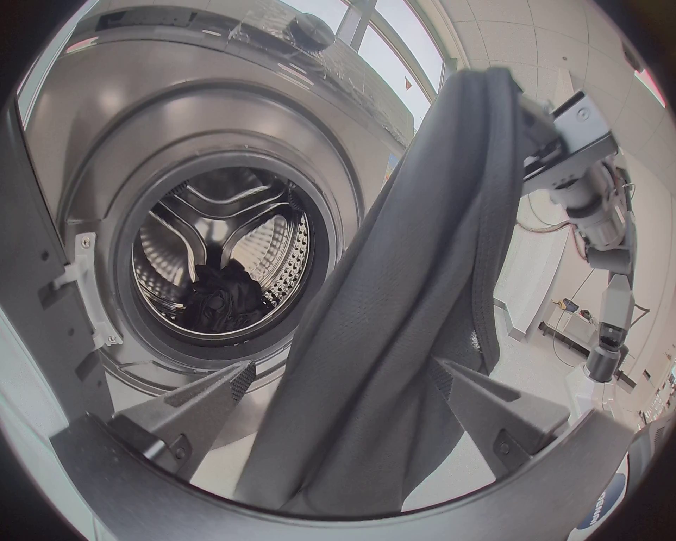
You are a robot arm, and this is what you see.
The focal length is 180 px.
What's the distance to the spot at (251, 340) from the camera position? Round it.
Approximately 32 cm

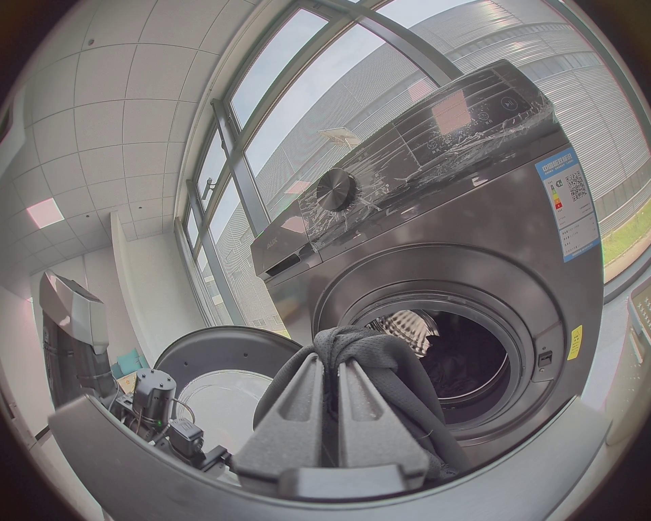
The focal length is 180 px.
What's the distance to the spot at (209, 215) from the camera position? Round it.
Approximately 217 cm

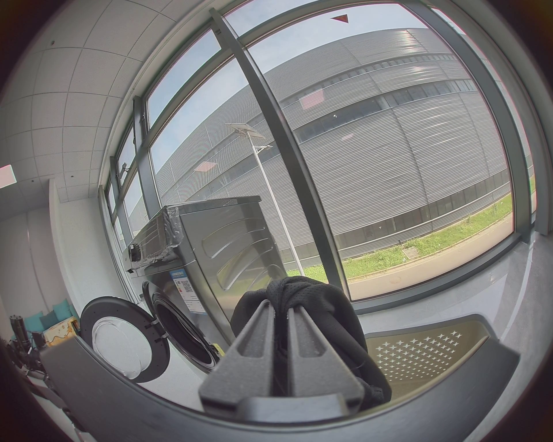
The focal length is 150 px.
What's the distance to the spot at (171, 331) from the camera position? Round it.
Approximately 45 cm

